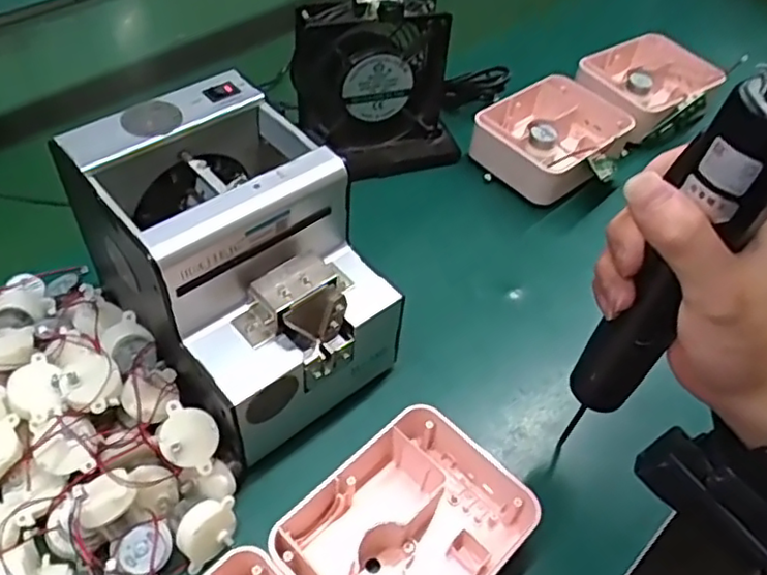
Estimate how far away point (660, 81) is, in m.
0.656
